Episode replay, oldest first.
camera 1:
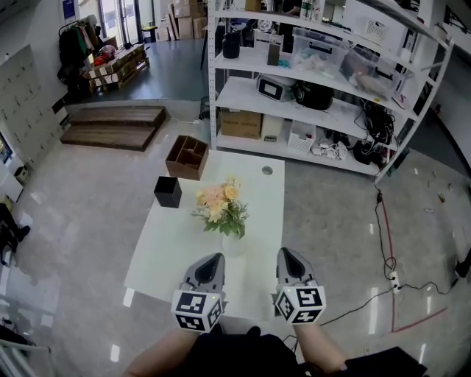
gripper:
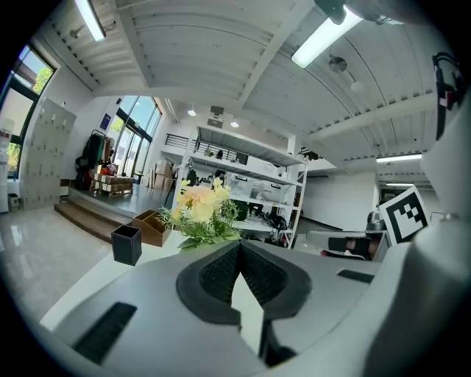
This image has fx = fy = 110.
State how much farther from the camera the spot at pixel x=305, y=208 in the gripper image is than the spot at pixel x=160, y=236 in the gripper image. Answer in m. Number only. 5.19
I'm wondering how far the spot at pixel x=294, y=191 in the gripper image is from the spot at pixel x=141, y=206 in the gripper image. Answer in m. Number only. 3.31
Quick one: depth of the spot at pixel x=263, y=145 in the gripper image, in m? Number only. 1.56
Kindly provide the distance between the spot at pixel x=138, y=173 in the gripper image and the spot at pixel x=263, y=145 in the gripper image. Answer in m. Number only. 5.72
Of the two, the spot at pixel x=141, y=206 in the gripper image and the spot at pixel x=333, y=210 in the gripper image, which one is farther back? spot at pixel x=333, y=210 in the gripper image
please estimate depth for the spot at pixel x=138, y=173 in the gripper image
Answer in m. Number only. 4.19
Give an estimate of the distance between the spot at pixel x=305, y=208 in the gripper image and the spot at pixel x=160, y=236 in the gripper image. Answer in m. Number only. 6.75
